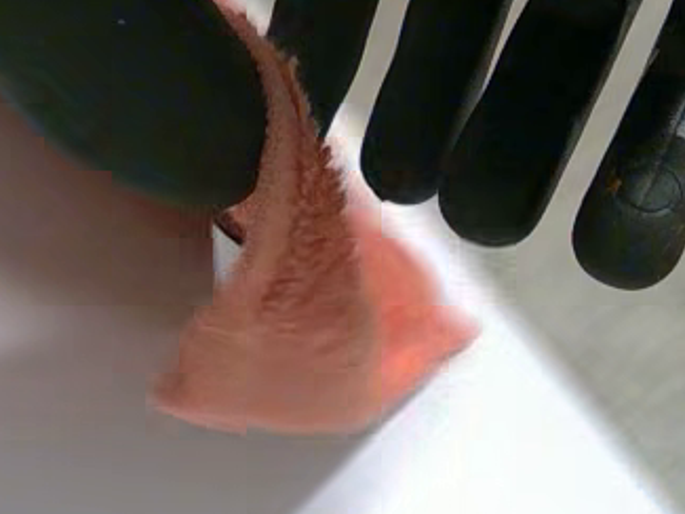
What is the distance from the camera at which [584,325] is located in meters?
0.570

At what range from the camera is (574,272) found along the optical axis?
0.569 metres

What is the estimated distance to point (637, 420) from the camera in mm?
563

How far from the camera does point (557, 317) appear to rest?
22.72 inches

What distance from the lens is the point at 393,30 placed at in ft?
1.974

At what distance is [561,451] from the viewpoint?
1.575 ft
